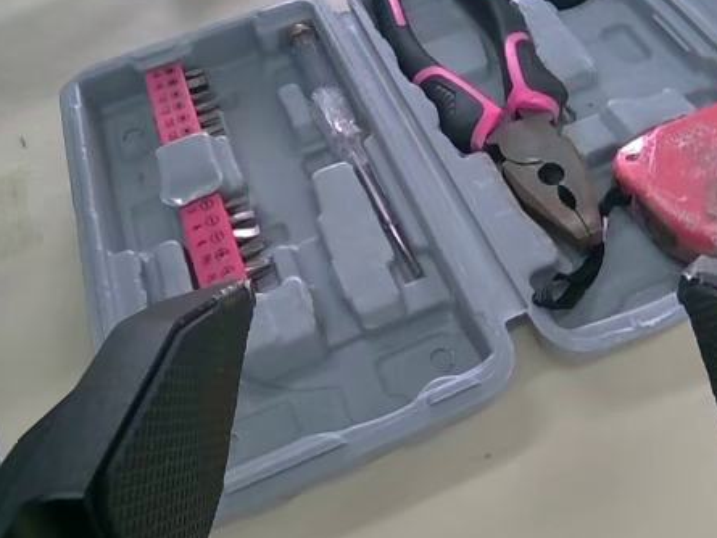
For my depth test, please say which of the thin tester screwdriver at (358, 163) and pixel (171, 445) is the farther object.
thin tester screwdriver at (358, 163)
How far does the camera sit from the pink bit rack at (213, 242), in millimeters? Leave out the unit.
227
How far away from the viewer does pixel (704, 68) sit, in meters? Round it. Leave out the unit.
0.24
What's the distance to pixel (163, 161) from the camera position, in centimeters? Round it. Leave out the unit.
25
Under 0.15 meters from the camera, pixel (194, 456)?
yes
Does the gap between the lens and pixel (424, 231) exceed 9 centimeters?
yes
